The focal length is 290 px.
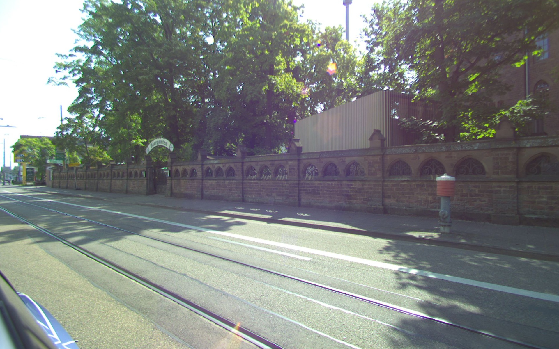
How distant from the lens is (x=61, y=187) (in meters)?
37.3

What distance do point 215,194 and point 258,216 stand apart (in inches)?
246

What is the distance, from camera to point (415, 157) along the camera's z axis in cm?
910

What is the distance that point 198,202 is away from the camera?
15941mm

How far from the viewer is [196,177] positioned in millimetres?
17892

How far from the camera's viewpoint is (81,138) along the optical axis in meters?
36.7

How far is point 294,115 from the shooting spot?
104 ft

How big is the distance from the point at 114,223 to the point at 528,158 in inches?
466

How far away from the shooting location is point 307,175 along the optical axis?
12102 millimetres

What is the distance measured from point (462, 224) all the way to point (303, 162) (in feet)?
19.6

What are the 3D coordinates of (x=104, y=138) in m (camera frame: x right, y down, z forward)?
(-19.63, -3.90, 33.45)

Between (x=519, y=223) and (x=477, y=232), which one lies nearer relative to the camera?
(x=477, y=232)

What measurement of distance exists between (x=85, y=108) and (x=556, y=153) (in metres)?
38.6

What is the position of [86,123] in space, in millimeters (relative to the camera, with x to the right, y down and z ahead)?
(-24265, -6239, 37338)

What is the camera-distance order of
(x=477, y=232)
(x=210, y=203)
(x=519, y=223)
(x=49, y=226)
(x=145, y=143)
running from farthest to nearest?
(x=145, y=143) → (x=210, y=203) → (x=49, y=226) → (x=519, y=223) → (x=477, y=232)

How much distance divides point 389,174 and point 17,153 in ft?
251

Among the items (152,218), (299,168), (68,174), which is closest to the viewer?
(152,218)

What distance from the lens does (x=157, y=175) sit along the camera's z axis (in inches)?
871

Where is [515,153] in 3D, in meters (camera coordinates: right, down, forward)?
(6.21, -0.49, 7.51)

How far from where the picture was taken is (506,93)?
973 centimetres

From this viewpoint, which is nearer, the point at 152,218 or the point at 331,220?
the point at 331,220

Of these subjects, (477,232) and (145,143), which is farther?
(145,143)

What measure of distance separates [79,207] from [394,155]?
1584 centimetres
